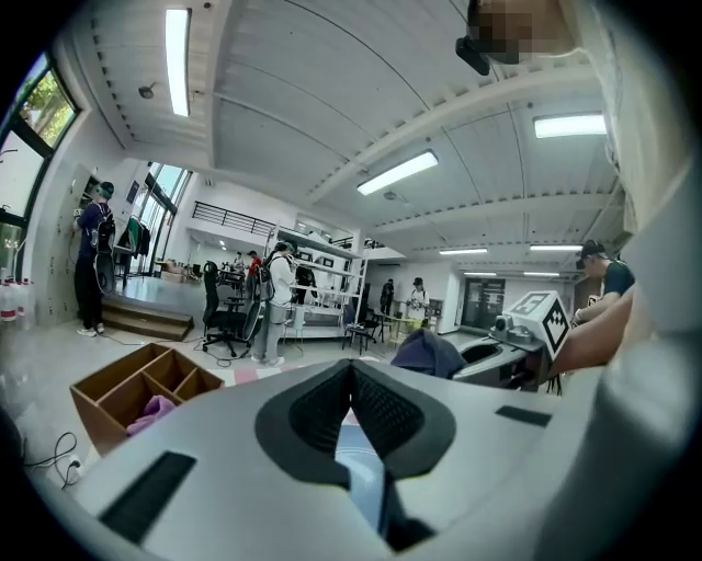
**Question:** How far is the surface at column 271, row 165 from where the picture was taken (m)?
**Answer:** 2.287 m

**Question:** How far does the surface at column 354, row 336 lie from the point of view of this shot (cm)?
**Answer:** 350.8 cm

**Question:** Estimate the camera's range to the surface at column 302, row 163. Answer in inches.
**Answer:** 87.8 in

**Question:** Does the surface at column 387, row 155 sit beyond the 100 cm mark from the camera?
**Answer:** yes

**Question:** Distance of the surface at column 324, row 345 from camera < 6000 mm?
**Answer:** yes

